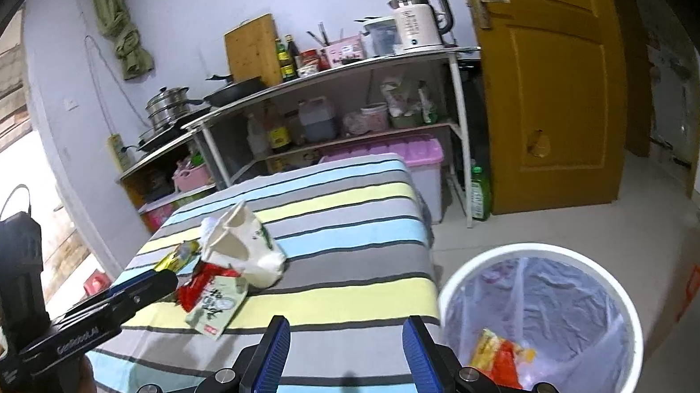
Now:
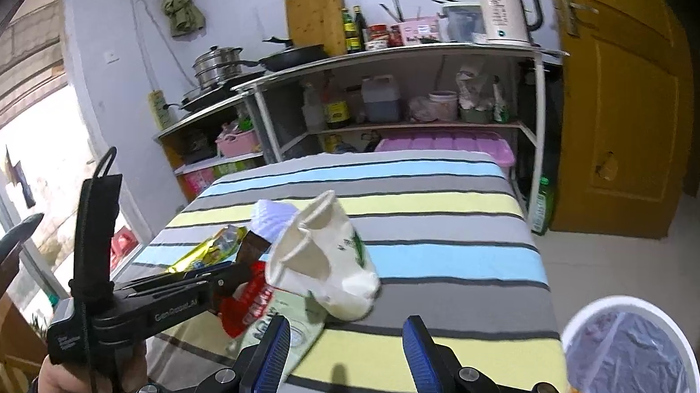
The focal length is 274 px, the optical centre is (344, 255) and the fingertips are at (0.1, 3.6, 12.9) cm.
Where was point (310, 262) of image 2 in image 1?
[231, 247]
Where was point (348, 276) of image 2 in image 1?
[261, 257]
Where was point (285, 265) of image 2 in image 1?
[212, 248]
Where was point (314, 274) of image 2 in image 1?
[235, 255]
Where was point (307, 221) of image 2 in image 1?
[228, 222]
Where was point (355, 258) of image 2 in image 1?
[264, 243]
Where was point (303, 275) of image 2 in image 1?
[226, 256]
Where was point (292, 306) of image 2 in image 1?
[229, 285]
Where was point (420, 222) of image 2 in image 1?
[323, 216]
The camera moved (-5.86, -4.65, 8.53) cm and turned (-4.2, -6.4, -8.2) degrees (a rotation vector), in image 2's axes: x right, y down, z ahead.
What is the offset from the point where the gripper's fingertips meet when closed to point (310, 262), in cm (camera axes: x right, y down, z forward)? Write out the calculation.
Same point in image 1: (231, 247)
Lens distortion: small
Corrected for the turn = (231, 247) rotated by (4.2, 6.4, 8.2) degrees = (268, 214)
Parallax in y = 214 - 262 = -48 px
Pixels from centre = 214 - 255 = -41 px
Depth = (focal length * move down - pixels from centre * move ahead) / parallax = (274 * (-4.65) - (-41) * 8.53) / (-48) = (-1274.1 - (-349.73)) / (-48) = -924.37 / (-48) = 19.3 cm
Right of the camera = (x - centre x) * depth / focal length = (310 - 344) * 19.3 / 274 = -2.4 cm
Down from the camera = (y - centre y) * depth / focal length = (262 - 255) * 19.3 / 274 = 0.5 cm
Offset = (right, down, depth) - fingertips = (-2.4, 0.5, 19.3) - (0.1, 3.6, 12.9) = (-2.5, -3.1, 6.4) cm
Between the fingers? no
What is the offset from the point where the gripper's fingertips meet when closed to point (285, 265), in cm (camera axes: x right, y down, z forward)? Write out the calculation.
Same point in image 1: (212, 248)
Lens distortion: small
Corrected for the turn = (212, 248) rotated by (4.2, 6.4, 8.2) degrees = (251, 213)
Parallax in y = 213 - 265 = -52 px
Pixels from centre = 213 - 255 = -42 px
Depth = (focal length * move down - pixels from centre * move ahead) / parallax = (274 * (-4.65) - (-42) * 8.53) / (-52) = (-1274.1 - (-358.26)) / (-52) = -915.84 / (-52) = 17.6 cm
Right of the camera = (x - centre x) * depth / focal length = (285 - 344) * 17.6 / 274 = -3.8 cm
Down from the camera = (y - centre y) * depth / focal length = (265 - 255) * 17.6 / 274 = 0.6 cm
Offset = (right, down, depth) - fingertips = (-3.8, 0.6, 17.6) - (0.1, 3.6, 12.9) = (-3.9, -3.0, 4.7) cm
Between the fingers? no
